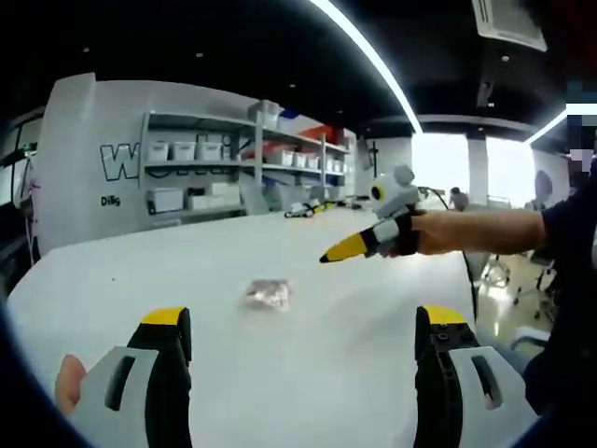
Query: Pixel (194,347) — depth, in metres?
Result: 0.180
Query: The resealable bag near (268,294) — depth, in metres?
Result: 0.322
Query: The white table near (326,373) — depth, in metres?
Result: 0.162
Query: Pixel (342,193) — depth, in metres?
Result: 4.952
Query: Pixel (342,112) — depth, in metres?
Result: 4.070
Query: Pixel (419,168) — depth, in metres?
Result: 4.497
